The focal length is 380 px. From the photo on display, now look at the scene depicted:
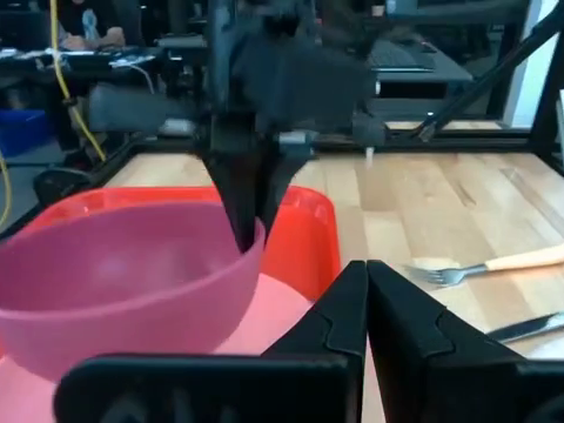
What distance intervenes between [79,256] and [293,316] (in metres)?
0.17

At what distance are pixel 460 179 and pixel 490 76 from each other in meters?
0.18

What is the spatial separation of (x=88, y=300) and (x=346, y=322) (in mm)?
249

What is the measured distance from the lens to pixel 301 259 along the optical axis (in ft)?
1.37

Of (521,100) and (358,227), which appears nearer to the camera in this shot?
(358,227)

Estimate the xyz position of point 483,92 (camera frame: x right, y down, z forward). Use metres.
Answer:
(0.333, -0.198, 0.600)

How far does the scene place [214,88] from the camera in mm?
220

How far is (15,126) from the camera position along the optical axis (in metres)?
2.64

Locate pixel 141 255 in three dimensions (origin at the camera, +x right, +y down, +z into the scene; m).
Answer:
(-0.104, 0.033, 0.295)

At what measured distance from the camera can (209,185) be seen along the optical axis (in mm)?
586

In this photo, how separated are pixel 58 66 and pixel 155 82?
394 mm

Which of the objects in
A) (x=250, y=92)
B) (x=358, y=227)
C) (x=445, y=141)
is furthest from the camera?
(x=445, y=141)

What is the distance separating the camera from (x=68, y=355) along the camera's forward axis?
6.63 inches

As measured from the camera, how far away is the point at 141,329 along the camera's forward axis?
17.0 cm

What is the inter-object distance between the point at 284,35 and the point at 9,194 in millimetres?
2600

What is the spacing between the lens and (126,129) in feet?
0.62

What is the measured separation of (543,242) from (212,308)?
408 millimetres

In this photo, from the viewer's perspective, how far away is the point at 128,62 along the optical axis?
1.79m

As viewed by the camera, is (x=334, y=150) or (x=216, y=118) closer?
(x=216, y=118)

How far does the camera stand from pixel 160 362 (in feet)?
0.12

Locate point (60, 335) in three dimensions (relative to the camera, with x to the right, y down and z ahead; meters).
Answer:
(-0.090, 0.051, 0.163)

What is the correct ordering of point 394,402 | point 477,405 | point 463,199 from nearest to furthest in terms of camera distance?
point 477,405 < point 394,402 < point 463,199

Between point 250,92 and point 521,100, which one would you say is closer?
point 250,92
